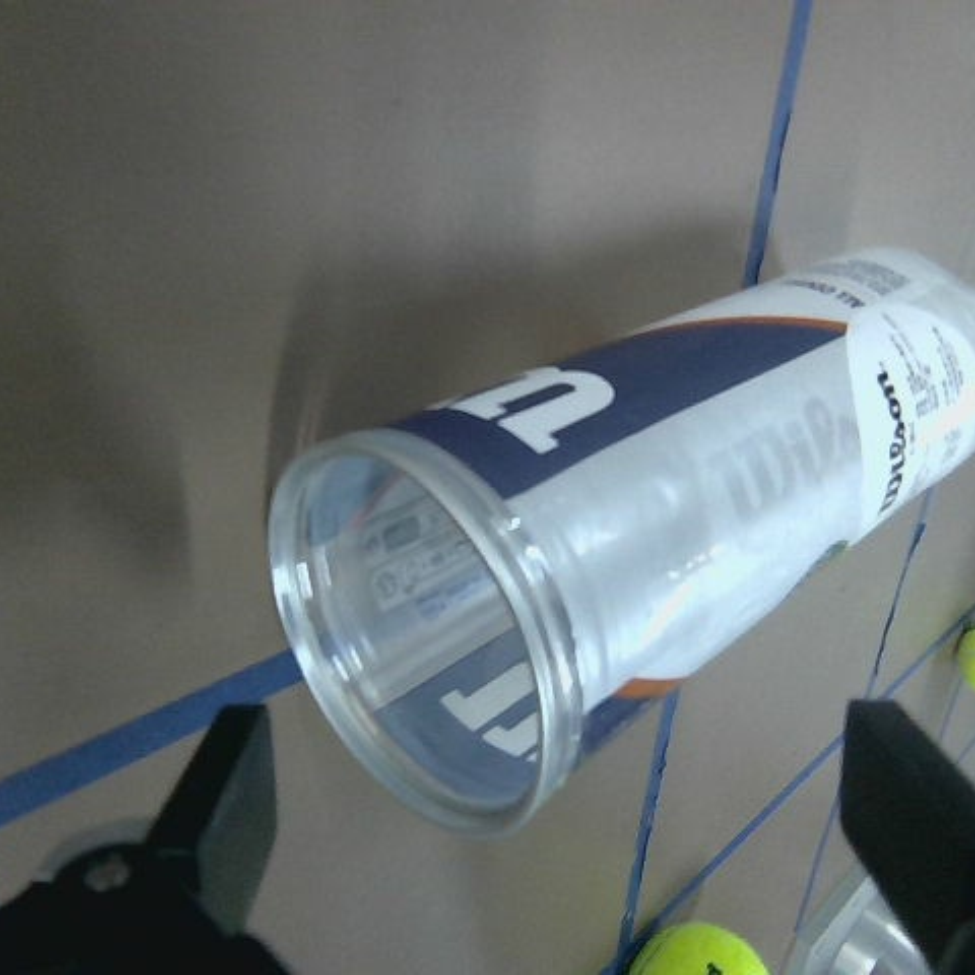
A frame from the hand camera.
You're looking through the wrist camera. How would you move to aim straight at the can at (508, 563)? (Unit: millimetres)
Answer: The offset is 8 millimetres to the left and 28 millimetres up.
